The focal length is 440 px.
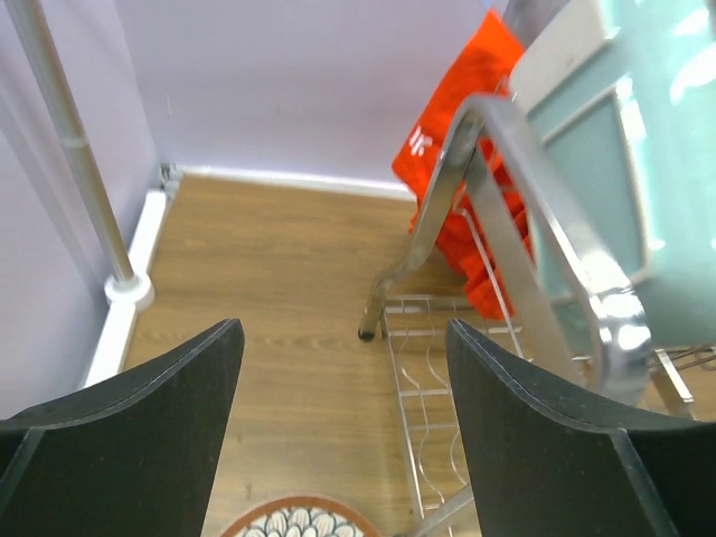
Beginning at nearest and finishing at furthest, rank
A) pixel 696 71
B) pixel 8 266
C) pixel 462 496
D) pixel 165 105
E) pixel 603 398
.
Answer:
pixel 603 398 → pixel 696 71 → pixel 462 496 → pixel 8 266 → pixel 165 105

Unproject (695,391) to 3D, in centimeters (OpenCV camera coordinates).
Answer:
(49.7, 17.4, 64.4)

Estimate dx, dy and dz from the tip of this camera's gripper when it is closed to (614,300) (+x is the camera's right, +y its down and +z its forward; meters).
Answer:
(0.100, -0.009, 0.012)

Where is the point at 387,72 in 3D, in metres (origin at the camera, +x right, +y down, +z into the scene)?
(0.041, -0.308, 0.666)

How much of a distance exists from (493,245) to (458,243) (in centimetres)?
31.2

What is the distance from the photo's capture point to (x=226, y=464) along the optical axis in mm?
491

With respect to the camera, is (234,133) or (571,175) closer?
(571,175)

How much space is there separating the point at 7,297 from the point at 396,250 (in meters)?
0.512

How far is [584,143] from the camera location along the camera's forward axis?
0.231m

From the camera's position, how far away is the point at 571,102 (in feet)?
0.793

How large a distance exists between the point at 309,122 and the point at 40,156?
40.0 centimetres

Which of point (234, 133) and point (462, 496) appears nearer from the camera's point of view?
point (462, 496)

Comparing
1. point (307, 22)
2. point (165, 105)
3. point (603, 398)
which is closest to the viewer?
point (603, 398)

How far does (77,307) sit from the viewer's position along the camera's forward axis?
0.538 m

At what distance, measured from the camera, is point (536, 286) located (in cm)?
22.6

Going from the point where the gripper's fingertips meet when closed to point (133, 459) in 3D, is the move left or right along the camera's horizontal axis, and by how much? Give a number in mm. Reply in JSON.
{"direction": "left", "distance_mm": 36}

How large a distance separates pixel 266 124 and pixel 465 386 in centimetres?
70.0

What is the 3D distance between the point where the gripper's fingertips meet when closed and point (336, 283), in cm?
52.0

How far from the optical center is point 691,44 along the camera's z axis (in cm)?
19.6

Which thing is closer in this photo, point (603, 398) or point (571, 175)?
point (603, 398)

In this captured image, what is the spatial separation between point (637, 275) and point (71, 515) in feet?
0.714

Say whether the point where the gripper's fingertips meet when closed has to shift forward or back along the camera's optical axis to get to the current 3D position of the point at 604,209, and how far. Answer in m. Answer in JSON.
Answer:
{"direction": "forward", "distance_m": 0.068}

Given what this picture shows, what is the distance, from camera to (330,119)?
72.8 cm

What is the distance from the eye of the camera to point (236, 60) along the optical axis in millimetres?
650

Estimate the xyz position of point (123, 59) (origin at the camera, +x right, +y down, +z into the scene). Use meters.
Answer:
(-0.339, -0.305, 0.618)

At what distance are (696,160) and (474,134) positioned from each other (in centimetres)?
12.2

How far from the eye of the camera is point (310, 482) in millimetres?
492
